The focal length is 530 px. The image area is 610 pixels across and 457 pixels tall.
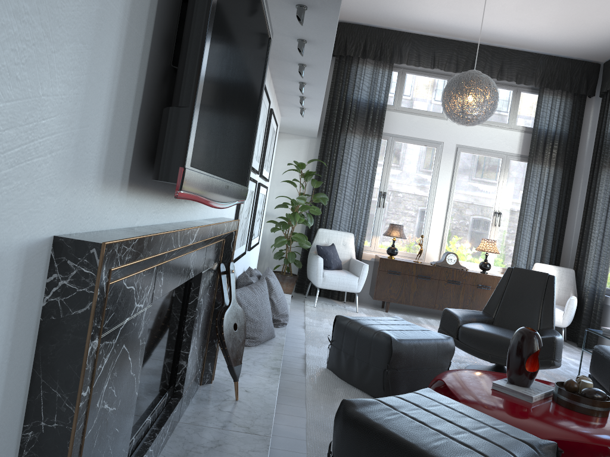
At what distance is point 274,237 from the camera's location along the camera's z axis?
253 inches

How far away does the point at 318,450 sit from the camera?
7.45 feet

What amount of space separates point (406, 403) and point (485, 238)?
16.1 ft

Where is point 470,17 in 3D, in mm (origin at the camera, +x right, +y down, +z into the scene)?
(1764, -2020, 5611)

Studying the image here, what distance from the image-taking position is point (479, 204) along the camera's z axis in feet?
21.2

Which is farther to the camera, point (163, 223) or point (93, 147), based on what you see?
point (163, 223)

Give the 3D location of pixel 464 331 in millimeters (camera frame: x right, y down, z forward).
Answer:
(1152, 897, 3803)

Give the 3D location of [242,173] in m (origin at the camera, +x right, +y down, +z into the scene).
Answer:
(-0.24, -0.13, 1.98)

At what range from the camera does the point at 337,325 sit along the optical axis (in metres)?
3.38

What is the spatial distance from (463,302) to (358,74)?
292 cm

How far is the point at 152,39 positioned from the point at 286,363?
8.95 feet

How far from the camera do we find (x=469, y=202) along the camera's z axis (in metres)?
6.45

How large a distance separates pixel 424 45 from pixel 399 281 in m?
2.80

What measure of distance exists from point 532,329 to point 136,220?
7.02 ft

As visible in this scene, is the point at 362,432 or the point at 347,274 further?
the point at 347,274

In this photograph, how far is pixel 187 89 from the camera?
3.51ft

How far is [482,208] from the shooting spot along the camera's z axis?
21.2 ft

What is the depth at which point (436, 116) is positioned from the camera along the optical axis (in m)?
6.43

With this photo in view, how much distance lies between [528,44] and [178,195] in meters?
6.07

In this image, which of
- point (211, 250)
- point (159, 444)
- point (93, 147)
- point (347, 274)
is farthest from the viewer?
point (347, 274)

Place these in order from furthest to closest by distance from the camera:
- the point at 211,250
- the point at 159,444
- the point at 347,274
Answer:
1. the point at 347,274
2. the point at 211,250
3. the point at 159,444

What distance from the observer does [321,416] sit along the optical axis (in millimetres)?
2649

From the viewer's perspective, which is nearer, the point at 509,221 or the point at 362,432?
the point at 362,432
